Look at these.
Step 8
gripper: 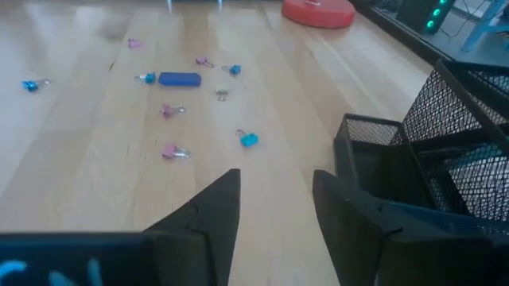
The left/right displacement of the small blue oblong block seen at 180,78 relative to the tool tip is 10.2 cm to the left.
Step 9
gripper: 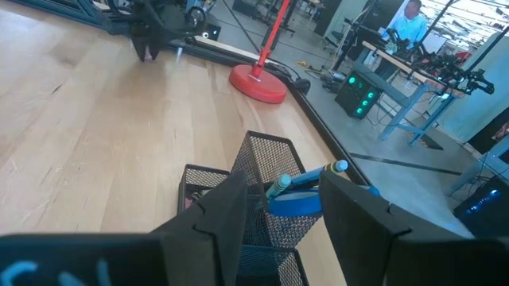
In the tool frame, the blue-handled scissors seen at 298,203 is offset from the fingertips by 1.7 cm to the right, 3.7 cm down and 4.2 cm forward.
